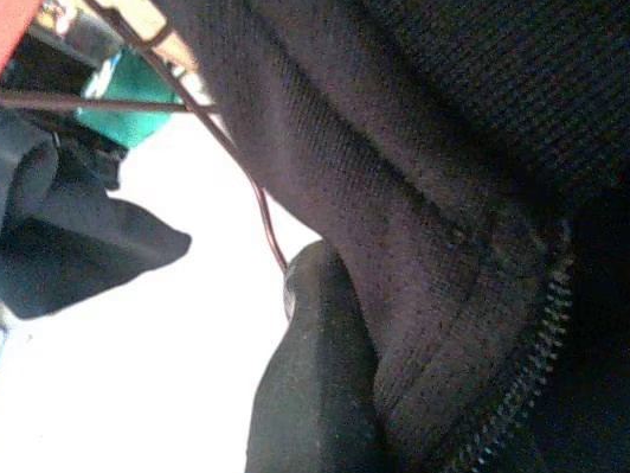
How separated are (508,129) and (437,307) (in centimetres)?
2.3

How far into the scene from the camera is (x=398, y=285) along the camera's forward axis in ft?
0.214

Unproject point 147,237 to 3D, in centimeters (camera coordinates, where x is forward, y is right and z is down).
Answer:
(54.7, -19.1, 0.2)

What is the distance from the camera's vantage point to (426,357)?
6.0 centimetres

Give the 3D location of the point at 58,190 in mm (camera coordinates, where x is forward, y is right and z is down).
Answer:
(473, -252, -45)

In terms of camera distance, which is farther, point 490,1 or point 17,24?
point 17,24

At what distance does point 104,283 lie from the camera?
0.528 metres

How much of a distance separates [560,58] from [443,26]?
0.014m

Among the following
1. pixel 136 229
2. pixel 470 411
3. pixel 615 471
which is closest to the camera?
pixel 470 411

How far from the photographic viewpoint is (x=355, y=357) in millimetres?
60

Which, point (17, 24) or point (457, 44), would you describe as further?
point (17, 24)

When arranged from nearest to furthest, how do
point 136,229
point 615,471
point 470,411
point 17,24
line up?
1. point 470,411
2. point 615,471
3. point 17,24
4. point 136,229

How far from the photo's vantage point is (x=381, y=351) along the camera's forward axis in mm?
60

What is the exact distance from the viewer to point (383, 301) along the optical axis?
0.065 meters

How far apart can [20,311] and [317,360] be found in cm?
50.7

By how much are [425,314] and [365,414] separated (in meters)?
0.014

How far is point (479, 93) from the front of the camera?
0.056 meters

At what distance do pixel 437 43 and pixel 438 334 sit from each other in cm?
3.6

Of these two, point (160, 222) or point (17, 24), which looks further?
point (160, 222)

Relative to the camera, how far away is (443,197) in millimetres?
59

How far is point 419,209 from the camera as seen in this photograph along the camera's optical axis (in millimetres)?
62

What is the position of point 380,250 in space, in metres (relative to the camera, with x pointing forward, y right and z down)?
(0.068, 0.010, 0.002)
